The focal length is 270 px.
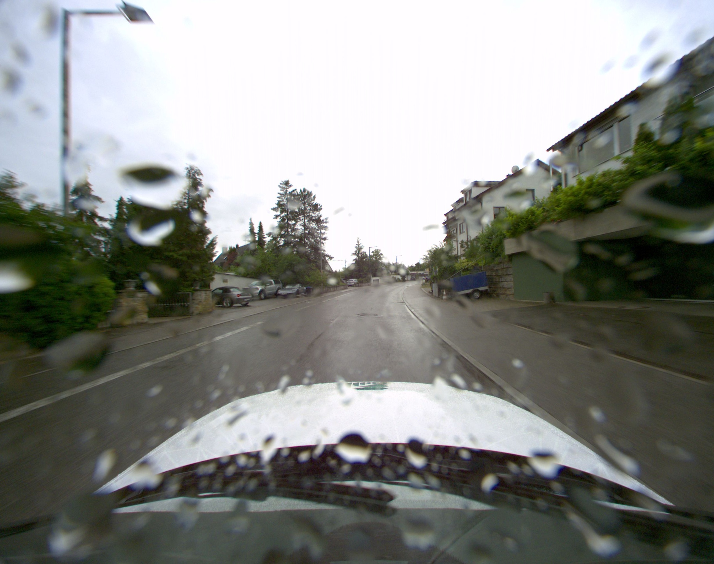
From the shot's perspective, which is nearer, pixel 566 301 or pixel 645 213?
pixel 645 213

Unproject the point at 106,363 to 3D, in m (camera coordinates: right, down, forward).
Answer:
(-4.98, 1.60, 5.20)

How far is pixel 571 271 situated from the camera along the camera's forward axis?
11444 mm

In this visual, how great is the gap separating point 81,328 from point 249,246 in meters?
49.2

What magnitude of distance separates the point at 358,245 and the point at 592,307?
170 ft

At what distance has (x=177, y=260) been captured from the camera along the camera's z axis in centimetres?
1368

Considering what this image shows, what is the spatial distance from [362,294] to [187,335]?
21.6m

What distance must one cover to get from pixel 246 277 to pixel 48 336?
24.5 metres

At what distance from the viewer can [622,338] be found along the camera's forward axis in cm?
552

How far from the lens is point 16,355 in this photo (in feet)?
17.2

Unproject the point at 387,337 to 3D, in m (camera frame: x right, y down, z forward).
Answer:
(0.70, 1.55, 7.39)

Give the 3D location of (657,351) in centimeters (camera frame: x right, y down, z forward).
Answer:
(504, 120, 455)

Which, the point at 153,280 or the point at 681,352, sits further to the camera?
the point at 153,280

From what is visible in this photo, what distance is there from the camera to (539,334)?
22.1 ft

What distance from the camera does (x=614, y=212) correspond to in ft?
28.7

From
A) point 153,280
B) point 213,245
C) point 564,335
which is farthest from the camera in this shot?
point 213,245

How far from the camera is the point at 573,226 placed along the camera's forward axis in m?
10.4

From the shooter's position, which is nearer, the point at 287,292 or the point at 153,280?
the point at 153,280

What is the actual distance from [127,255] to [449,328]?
15.8 meters

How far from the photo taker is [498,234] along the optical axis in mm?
18006

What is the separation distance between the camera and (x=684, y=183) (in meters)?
6.88

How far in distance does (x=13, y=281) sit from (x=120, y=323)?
17.6 ft

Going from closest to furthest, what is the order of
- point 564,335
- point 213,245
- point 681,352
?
point 681,352 → point 564,335 → point 213,245
